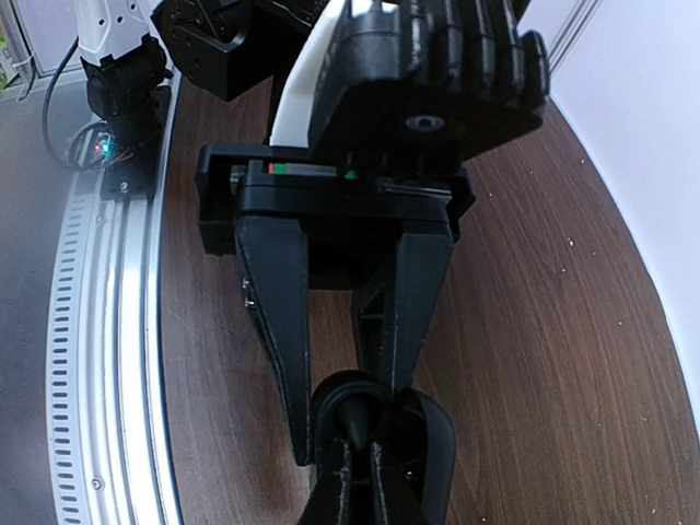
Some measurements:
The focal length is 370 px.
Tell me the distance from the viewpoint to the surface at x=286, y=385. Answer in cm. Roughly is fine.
10 centimeters.

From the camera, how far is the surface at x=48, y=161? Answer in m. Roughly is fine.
0.37 meters.

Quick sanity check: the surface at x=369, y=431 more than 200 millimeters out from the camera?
No.

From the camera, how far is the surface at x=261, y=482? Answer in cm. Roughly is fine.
28 centimeters.

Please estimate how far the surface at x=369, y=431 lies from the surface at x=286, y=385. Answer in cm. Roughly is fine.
3 centimeters.

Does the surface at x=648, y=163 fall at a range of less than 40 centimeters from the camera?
No.

